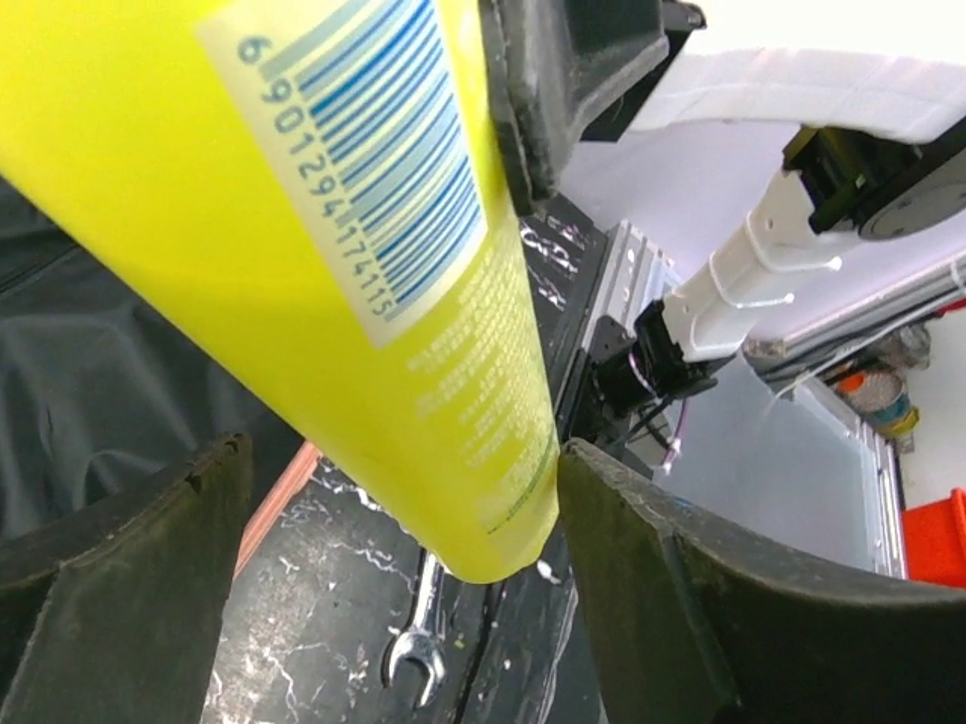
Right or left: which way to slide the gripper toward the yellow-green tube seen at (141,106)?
Left
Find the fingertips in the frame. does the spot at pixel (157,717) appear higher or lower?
Lower
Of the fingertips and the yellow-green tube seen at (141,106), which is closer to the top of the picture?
The yellow-green tube seen at (141,106)
